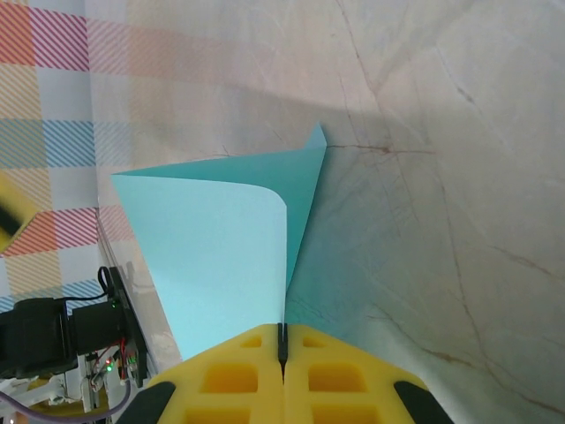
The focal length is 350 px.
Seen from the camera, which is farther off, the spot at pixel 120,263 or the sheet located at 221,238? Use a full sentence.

Between the spot at pixel 120,263 and the sheet located at 221,238, the one lying at greater depth is the spot at pixel 120,263.

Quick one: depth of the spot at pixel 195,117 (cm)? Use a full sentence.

From the lens, the spot at pixel 195,117 is about 20.2 centimetres away.

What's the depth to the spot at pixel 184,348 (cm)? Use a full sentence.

Measured from the camera, the spot at pixel 184,348 is 15.8 centimetres away.

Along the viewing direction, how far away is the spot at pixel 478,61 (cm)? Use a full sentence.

The spot at pixel 478,61 is at a depth of 7.0 centimetres.

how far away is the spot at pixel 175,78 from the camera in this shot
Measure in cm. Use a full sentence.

Seen from the camera, the spot at pixel 175,78 lies at a depth of 22.4 centimetres.

